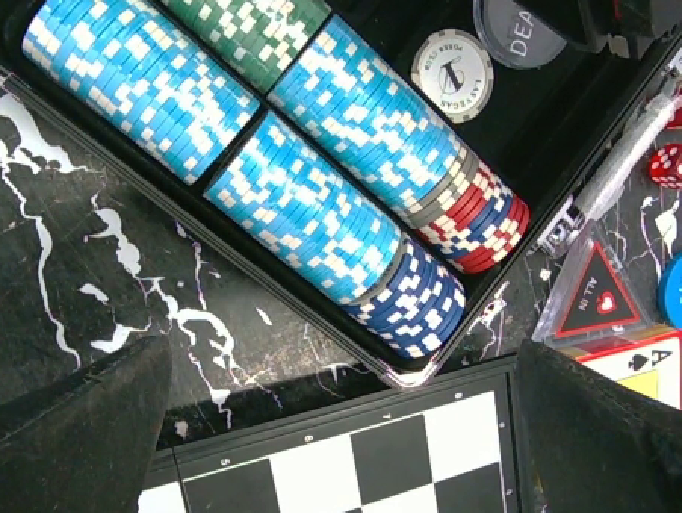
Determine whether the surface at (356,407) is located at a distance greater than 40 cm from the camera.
no

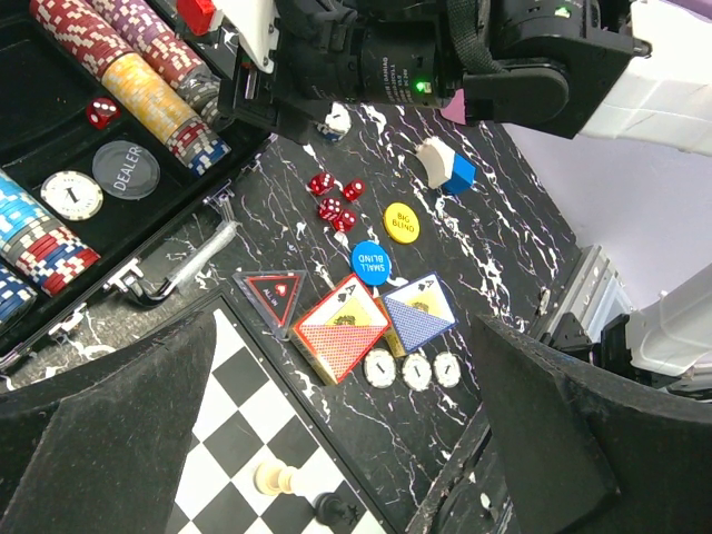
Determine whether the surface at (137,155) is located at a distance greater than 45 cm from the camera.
no

